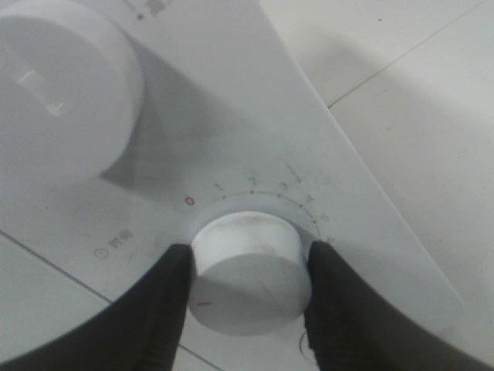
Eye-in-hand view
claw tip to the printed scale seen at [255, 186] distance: 1.1 inches.
